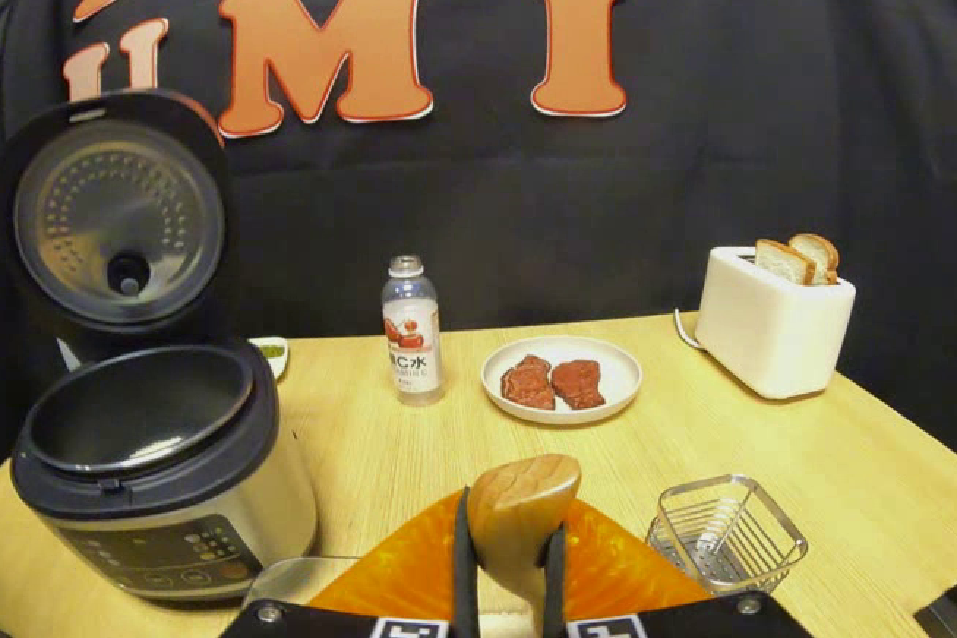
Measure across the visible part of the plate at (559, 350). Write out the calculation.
Actual size ≈ 20.8 cm
Edge pixels: (482, 380), (641, 380)
Size in the image = 641 - 482 = 159 px
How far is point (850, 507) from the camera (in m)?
0.302
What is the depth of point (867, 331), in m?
0.739
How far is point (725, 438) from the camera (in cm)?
45.0
